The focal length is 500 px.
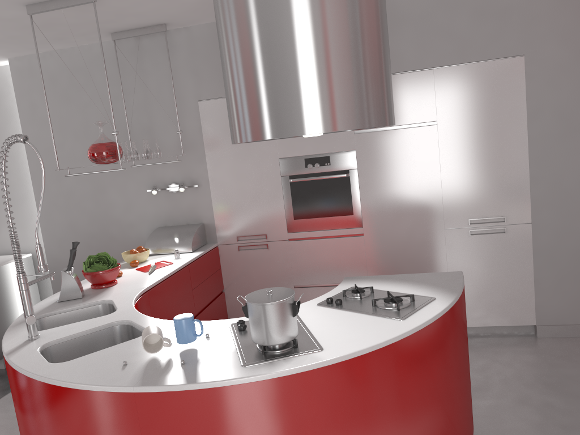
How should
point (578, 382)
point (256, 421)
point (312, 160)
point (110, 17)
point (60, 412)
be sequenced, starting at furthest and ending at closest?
point (312, 160), point (110, 17), point (578, 382), point (60, 412), point (256, 421)

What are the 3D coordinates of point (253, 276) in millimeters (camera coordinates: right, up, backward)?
(-300, -482, -4129)

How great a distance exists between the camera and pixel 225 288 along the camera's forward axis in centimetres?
420

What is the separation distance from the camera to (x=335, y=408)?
176 centimetres

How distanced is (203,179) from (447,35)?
212 centimetres

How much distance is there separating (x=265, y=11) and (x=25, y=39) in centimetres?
287

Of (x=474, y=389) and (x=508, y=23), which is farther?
(x=508, y=23)

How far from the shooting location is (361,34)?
5.52ft

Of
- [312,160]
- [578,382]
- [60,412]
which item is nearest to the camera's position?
[60,412]

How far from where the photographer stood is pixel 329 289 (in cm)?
401

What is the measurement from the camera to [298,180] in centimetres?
387

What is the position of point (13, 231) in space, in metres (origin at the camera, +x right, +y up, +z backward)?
(-1.22, -0.06, -2.23)

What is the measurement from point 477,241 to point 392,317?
76.2 inches

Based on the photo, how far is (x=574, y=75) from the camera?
3.39 meters

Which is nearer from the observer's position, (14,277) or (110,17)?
(110,17)

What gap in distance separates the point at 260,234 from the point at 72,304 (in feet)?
5.31

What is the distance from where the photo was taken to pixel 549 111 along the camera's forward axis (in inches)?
136

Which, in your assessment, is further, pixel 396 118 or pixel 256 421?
pixel 396 118

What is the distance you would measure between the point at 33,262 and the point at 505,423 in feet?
13.9

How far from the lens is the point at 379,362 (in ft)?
6.00

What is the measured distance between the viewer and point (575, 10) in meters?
3.32

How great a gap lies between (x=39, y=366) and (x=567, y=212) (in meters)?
3.39

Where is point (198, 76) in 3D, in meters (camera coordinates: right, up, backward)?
(-0.72, 1.11, -3.94)
